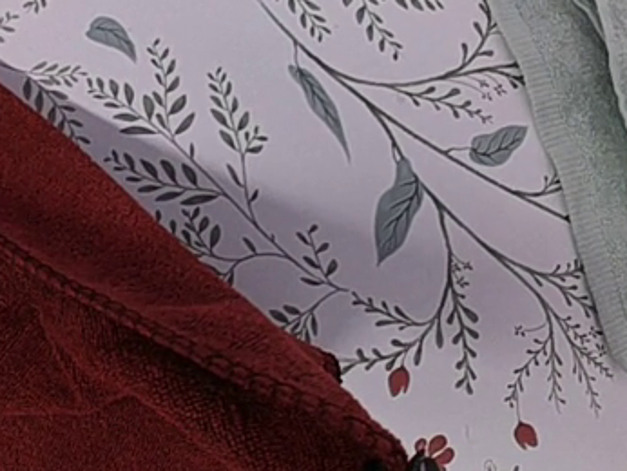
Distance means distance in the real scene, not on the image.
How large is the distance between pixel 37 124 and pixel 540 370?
7.94 inches

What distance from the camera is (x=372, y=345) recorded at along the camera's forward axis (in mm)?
213

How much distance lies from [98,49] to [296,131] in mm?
79

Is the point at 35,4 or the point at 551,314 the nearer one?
the point at 35,4

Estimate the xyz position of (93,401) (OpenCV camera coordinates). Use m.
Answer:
(-0.069, 0.052, 0.182)

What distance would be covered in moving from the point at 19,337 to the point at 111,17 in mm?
118

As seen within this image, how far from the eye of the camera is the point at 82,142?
202 mm

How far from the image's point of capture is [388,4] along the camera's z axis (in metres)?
0.239

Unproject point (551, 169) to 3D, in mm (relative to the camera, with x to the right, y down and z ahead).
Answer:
(99, -27, 242)

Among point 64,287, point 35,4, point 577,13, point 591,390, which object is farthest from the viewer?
point 577,13

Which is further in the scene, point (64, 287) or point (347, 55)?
point (347, 55)

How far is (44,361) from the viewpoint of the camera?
179mm

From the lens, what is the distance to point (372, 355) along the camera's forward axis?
21.2 cm

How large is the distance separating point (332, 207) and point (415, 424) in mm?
83

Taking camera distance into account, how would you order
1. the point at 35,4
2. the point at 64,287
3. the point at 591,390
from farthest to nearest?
the point at 591,390, the point at 35,4, the point at 64,287

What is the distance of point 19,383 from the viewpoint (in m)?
0.176

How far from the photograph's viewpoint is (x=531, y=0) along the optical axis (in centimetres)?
25.3

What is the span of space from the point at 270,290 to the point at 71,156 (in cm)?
7.9

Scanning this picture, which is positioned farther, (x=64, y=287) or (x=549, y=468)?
(x=549, y=468)

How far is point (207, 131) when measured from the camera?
213 millimetres

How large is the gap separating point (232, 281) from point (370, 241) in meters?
0.051

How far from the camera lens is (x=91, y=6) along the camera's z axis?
21.1cm

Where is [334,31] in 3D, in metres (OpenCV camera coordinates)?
(0.007, -0.079, 0.232)
